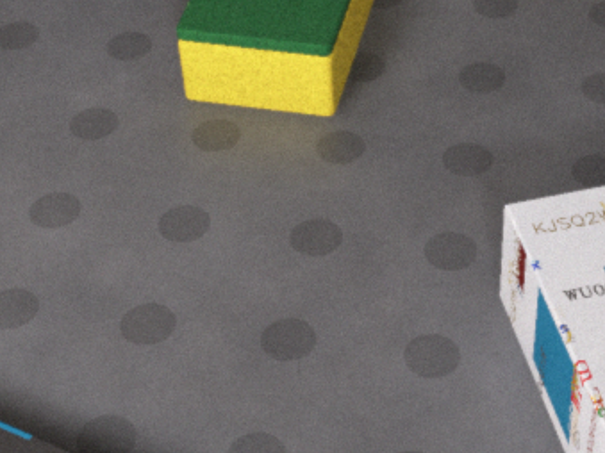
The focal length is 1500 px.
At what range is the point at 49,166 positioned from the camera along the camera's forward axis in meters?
0.60

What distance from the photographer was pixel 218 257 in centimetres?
55.9

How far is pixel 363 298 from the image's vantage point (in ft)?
1.77

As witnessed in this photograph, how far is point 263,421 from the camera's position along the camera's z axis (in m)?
0.50

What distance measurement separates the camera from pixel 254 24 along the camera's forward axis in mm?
597

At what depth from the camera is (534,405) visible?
1.645 feet
